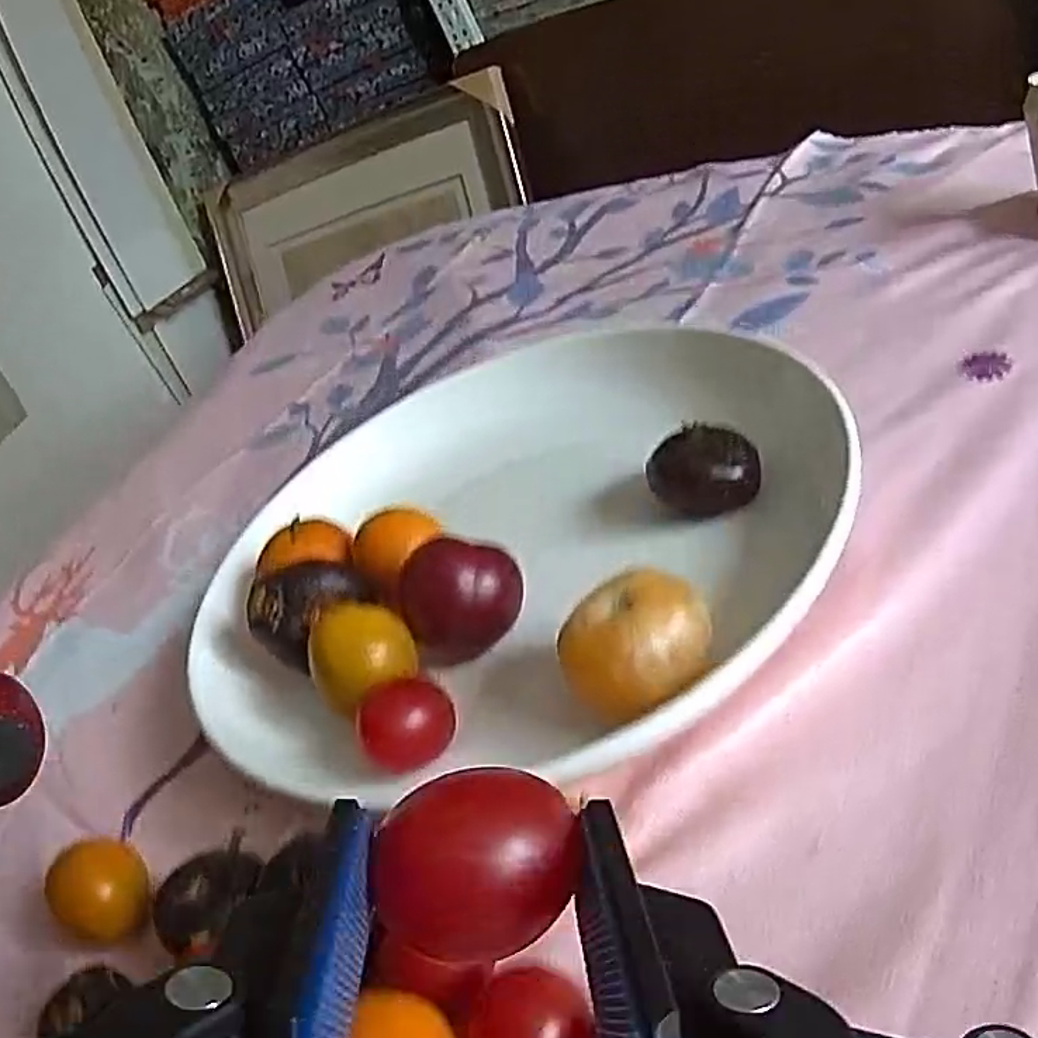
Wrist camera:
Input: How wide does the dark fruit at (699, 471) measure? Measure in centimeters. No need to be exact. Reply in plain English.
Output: A grasp on the dark fruit at (699, 471) requires a jaw opening of about 4 cm.
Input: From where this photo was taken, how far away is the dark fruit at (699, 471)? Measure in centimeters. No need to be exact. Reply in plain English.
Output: Along the camera's viewing axis, the dark fruit at (699, 471) is 29 cm out.
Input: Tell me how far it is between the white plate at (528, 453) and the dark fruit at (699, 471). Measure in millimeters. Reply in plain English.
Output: Between the white plate at (528, 453) and the dark fruit at (699, 471), the distance is 110 mm.
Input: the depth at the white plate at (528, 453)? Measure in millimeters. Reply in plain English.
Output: Measured from the camera, the white plate at (528, 453) is 384 mm away.
